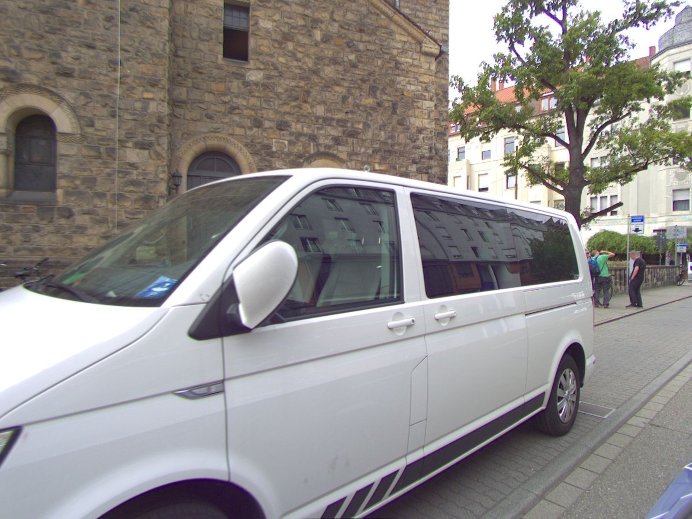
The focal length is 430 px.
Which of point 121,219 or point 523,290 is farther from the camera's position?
point 523,290

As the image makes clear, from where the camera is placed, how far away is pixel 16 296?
5.32 feet

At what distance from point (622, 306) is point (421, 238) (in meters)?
12.7

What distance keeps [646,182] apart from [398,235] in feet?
144

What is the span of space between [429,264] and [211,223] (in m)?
1.12

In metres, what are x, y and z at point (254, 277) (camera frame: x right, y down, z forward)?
(-0.70, 0.13, 3.33)

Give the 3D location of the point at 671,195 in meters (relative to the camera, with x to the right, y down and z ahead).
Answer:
(27.06, -5.11, 35.06)

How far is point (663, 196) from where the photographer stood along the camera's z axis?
35.9 meters

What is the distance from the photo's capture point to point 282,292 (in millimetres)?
3047

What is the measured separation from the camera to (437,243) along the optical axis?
232 cm

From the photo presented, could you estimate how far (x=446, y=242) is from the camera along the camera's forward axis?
2.34m

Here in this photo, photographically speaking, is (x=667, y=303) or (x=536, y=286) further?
(x=667, y=303)

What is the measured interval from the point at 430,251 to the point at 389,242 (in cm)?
22

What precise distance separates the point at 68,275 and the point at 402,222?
1.58 meters

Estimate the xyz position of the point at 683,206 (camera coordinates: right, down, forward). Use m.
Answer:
(27.80, -4.19, 34.74)

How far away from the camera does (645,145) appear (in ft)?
75.9

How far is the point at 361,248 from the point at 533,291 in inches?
58.5

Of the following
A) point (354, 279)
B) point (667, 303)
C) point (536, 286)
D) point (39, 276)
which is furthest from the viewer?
point (667, 303)

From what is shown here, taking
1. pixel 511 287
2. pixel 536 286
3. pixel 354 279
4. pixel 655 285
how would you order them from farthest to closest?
1. pixel 655 285
2. pixel 536 286
3. pixel 511 287
4. pixel 354 279

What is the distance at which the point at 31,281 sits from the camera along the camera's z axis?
74.4 inches

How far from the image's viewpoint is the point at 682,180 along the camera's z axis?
34528 mm

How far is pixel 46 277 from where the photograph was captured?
1879 millimetres
